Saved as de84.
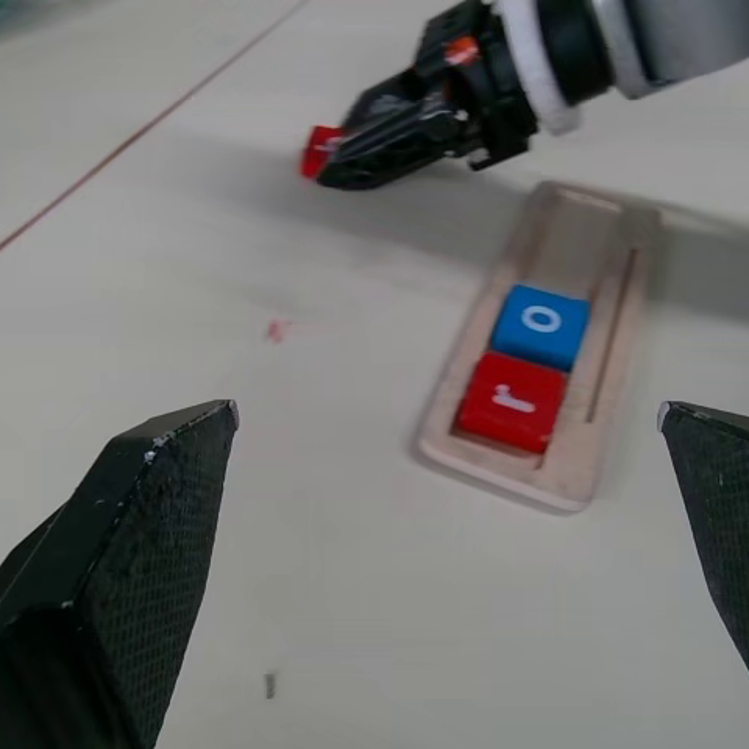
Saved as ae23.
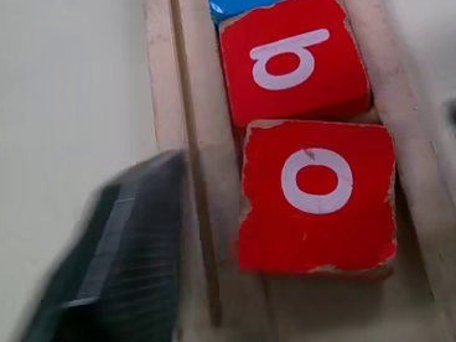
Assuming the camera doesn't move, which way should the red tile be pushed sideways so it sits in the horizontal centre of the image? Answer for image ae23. left
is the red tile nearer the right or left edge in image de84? right
